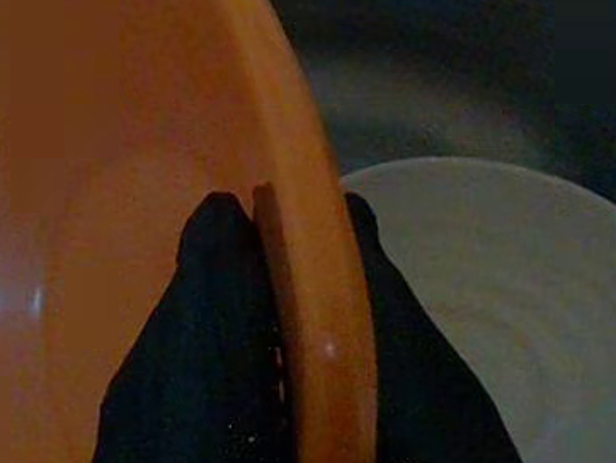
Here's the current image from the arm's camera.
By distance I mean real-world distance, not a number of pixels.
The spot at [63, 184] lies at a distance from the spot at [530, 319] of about 17.6 cm.
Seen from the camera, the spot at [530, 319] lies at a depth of 26.0 cm.
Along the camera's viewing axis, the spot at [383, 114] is 34.8 cm out.
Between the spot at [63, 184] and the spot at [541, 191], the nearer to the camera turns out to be the spot at [63, 184].
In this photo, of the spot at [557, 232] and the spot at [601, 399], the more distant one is the spot at [557, 232].
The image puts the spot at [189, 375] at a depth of 6.3 cm.
